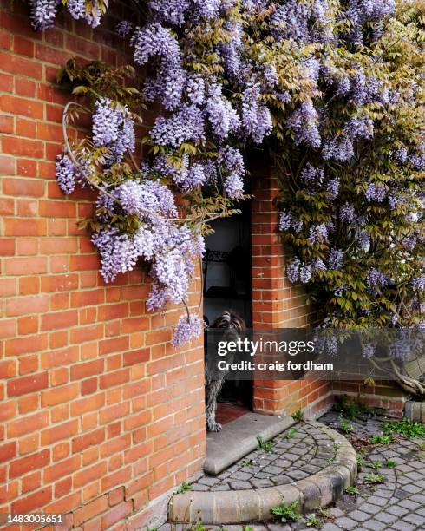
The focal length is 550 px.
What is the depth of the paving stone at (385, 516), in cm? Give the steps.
Endpoints: (374, 515), (396, 519)
Actual span ≈ 15.1 cm
Span in pixels = √((396 − 374)² + (519 − 515)²) = 22 px
Distance from the camera = focal length × actual span ÷ span in pixels = 550 × 15.1 ÷ 22 = 377.5 cm
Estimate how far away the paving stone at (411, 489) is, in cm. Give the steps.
Endpoints: (403, 486), (424, 490)
Actual span ≈ 17.0 cm
Span in pixels = √((424 − 403)² + (490 − 486)²) = 21 px
Distance from the camera = focal length × actual span ÷ span in pixels = 550 × 17.0 ÷ 21 = 445.2 cm
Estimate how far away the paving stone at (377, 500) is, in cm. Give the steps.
Endpoints: (368, 500), (387, 501)
Actual span ≈ 13.9 cm
Span in pixels = √((387 − 368)² + (501 − 500)²) = 19 px
Distance from the camera = focal length × actual span ÷ span in pixels = 550 × 13.9 ÷ 19 = 402.4 cm
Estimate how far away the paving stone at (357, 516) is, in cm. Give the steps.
Endpoints: (349, 513), (368, 519)
Actual span ≈ 13.6 cm
Span in pixels = √((368 − 349)² + (519 − 513)²) = 20 px
Distance from the camera = focal length × actual span ÷ span in pixels = 550 × 13.6 ÷ 20 = 374.0 cm
